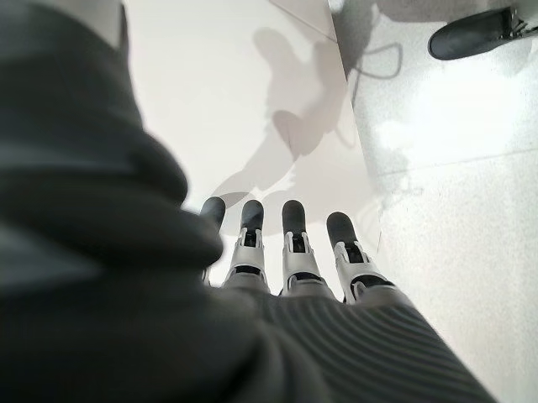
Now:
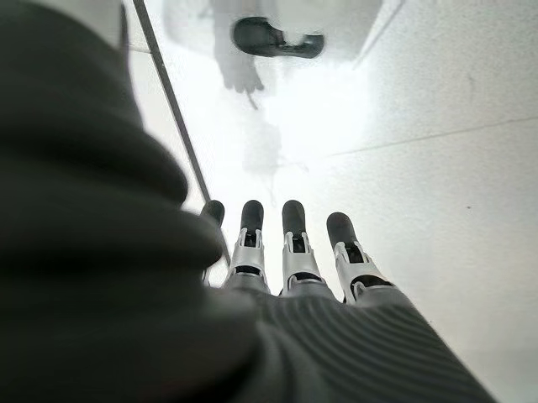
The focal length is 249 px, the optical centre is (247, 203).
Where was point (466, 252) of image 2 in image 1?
out of view
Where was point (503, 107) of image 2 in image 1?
out of view
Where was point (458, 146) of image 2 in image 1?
out of view
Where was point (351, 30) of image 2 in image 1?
out of view
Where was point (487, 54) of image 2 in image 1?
out of view
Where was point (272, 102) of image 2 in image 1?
[474, 73]
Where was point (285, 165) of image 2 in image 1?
[485, 153]
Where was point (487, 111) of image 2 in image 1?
out of view
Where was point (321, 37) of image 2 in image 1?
out of view
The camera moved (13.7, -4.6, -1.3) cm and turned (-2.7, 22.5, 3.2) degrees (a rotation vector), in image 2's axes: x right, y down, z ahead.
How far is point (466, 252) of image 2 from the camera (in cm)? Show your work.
Same point in image 1: out of view, so can't triangulate
Estimated depth ≈ 64.9 cm
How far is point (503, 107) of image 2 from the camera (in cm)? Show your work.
Same point in image 1: out of view, so can't triangulate
Estimated depth ≈ 50.7 cm
